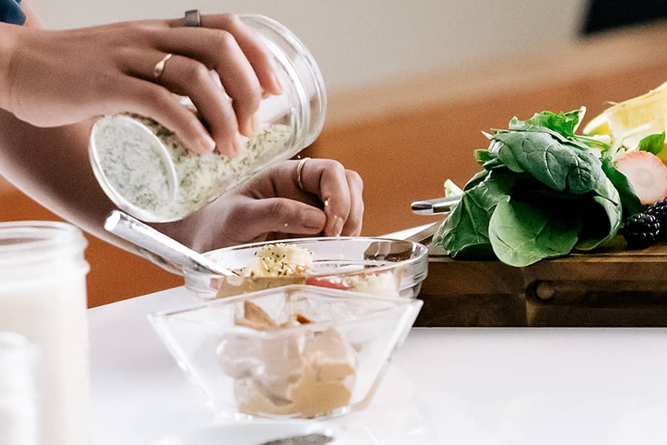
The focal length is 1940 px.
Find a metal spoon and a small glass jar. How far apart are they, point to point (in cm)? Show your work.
Metal spoon: pixel (162, 247), depth: about 100.4 cm
Small glass jar: pixel (205, 177), depth: about 95.4 cm
Gap in the image plane: about 4.9 cm
Depth gap = 100.4 - 95.4 = 5.0 cm
Total distance = sqrt(gap in the image plane^2 + depth gap^2) = sqrt(4.9^2 + 5.0^2) = 7.0 cm
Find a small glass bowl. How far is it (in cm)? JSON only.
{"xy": [287, 354], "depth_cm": 88.9}
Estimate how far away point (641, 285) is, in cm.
105.7
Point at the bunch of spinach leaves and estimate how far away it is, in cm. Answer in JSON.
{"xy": [538, 193], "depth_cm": 109.0}
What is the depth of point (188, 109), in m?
0.91
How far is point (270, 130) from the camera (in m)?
0.97
